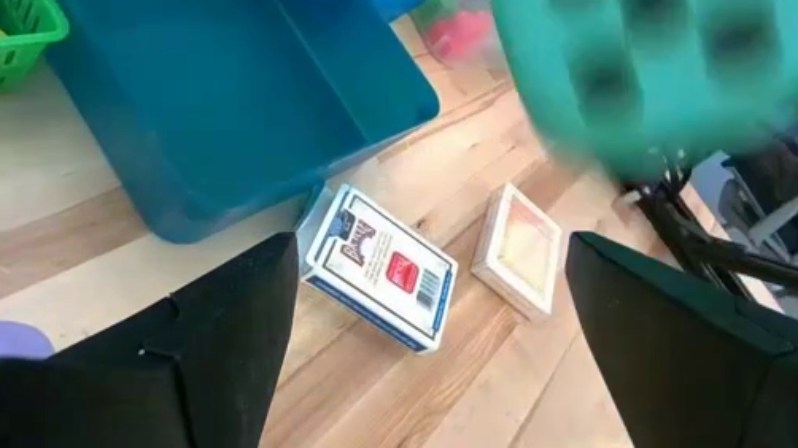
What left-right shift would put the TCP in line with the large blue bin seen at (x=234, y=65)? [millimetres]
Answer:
117 millimetres left
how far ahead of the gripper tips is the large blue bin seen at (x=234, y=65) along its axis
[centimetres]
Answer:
roughly 24.5 centimetres
